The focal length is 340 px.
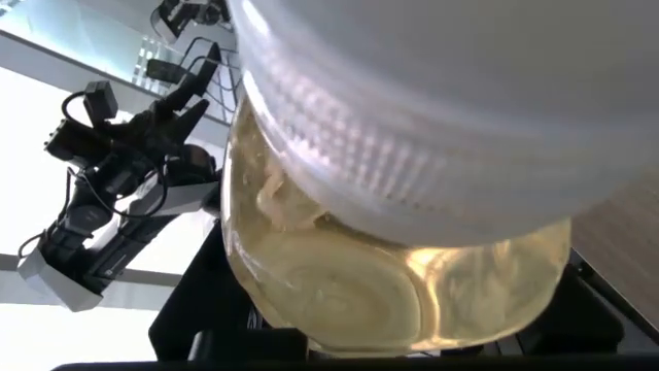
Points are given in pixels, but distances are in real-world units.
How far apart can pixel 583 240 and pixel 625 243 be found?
32mm

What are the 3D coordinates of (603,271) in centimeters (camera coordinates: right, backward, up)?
(25.8, -31.5, -8.2)

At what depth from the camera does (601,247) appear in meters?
0.321

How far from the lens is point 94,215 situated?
19.75 inches

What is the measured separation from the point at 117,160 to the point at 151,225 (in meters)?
0.114

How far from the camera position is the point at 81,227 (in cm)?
50.9

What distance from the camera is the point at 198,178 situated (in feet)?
1.729

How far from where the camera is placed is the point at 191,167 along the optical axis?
52.5cm

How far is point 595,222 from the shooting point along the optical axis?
1.088 ft

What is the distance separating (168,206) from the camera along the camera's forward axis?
508 mm

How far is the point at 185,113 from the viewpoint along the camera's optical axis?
513 millimetres

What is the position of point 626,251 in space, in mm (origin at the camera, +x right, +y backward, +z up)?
(272, -306, -62)

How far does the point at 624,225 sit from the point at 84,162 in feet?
2.090

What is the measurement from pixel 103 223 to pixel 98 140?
13.3 cm

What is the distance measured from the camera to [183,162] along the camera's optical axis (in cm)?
52.1

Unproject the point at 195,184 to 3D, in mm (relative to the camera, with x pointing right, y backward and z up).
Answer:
(-208, -524, -1)
